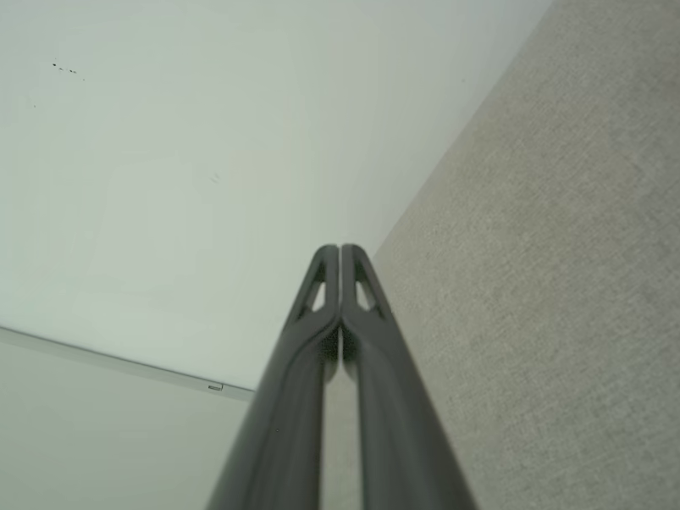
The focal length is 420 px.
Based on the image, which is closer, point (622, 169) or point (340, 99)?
point (622, 169)

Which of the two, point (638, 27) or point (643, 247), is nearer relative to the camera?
point (643, 247)

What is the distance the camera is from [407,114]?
60.2 centimetres

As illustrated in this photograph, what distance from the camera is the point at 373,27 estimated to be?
521 mm

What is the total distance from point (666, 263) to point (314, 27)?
472 millimetres

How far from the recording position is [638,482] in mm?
158

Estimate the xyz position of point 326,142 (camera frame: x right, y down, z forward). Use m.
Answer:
(-0.021, -0.168, 0.610)

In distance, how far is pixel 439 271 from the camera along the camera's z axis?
340 millimetres

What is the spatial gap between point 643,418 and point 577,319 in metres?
0.051

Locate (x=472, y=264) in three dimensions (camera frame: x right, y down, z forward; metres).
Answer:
(0.095, 0.007, 0.299)

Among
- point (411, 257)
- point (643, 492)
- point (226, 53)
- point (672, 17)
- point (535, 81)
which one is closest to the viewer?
point (643, 492)

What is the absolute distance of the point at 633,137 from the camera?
0.203 meters

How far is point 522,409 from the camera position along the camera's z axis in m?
0.216

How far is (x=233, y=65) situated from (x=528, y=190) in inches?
16.50

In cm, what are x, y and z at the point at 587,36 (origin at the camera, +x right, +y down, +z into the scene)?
(16.5, -14.6, 26.7)

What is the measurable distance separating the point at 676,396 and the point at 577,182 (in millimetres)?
120

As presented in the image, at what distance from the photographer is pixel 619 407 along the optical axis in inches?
6.74

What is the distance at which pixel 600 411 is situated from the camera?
178 millimetres

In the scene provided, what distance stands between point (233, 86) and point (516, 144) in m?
0.391

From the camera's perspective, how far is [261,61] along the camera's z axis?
20.53 inches

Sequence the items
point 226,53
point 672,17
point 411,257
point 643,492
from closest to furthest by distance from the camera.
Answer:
point 643,492
point 672,17
point 411,257
point 226,53

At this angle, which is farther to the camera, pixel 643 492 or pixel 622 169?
pixel 622 169

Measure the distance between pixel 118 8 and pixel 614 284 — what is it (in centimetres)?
56.7
